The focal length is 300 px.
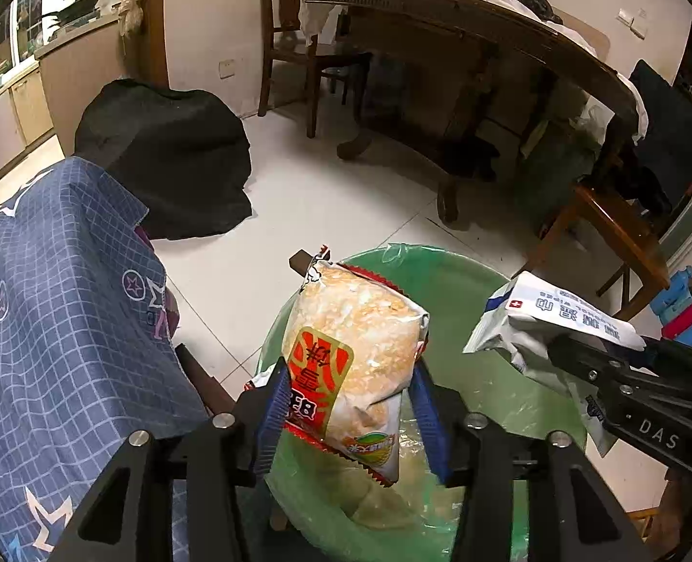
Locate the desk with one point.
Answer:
[416, 0]

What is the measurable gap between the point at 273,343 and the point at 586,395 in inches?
7.20

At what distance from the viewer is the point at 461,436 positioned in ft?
0.219

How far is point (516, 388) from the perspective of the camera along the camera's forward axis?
22.8 cm

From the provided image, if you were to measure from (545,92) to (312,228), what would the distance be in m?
1.377

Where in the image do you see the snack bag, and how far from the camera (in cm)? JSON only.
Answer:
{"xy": [352, 369], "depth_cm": 9.7}

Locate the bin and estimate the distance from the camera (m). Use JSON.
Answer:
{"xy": [453, 267], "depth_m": 0.228}

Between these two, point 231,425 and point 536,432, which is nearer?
point 231,425

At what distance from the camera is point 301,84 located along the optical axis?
1.476m

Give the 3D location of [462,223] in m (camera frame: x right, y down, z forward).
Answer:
(0.428, -0.212, 1.022)

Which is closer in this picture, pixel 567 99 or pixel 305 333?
pixel 305 333

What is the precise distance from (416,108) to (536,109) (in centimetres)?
75.4

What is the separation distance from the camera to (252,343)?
0.687m

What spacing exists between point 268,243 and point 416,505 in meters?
0.795

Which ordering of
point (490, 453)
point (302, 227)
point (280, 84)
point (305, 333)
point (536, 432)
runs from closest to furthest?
1. point (490, 453)
2. point (305, 333)
3. point (536, 432)
4. point (302, 227)
5. point (280, 84)

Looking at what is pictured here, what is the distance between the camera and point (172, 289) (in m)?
0.739

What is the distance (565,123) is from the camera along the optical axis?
2.926 ft

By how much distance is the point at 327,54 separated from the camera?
1.067m

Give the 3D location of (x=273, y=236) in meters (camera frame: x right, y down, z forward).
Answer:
(-0.222, -0.137, 0.890)

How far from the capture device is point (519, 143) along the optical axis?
1238mm
